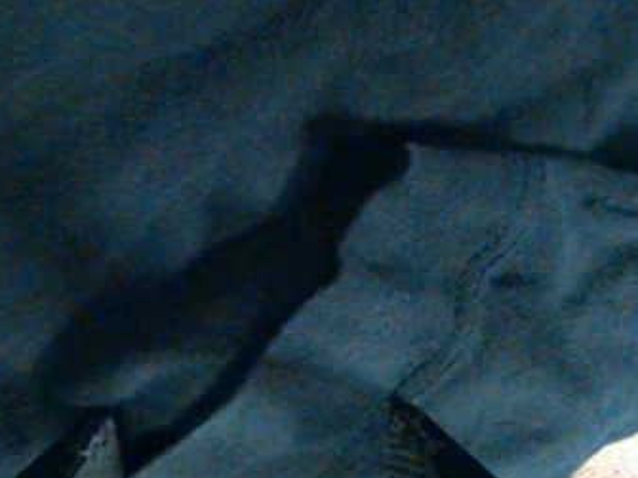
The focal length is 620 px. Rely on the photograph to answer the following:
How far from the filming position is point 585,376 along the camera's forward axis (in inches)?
4.92

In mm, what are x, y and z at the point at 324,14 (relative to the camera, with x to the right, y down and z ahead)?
(1, -32, 87)

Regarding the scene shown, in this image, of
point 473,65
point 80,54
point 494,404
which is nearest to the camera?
point 80,54

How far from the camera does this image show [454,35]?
9.5 cm

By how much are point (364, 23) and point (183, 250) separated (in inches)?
1.69

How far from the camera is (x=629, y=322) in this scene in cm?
12.6

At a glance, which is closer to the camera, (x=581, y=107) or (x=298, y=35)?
(x=298, y=35)

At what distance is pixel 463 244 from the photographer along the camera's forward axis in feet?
0.350

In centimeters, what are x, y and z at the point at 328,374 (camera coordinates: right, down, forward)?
(0.1, 2.2, 10.4)

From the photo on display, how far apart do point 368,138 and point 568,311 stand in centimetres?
5.3

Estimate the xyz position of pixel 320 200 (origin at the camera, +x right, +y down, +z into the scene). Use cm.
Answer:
(0.0, -0.6, 9.7)

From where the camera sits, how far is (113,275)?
0.299ft

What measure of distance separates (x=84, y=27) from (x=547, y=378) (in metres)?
0.100

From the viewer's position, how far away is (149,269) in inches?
3.66

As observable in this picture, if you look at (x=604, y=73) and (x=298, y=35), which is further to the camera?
(x=604, y=73)

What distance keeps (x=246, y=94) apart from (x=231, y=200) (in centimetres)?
1.6

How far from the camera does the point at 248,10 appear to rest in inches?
3.26

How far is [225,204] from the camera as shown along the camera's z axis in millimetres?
93

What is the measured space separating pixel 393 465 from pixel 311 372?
0.019 metres

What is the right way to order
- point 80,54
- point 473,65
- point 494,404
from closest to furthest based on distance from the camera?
point 80,54 < point 473,65 < point 494,404

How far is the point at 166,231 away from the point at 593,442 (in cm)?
10.0

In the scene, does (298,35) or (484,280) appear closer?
(298,35)

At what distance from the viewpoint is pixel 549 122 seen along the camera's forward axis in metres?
0.107
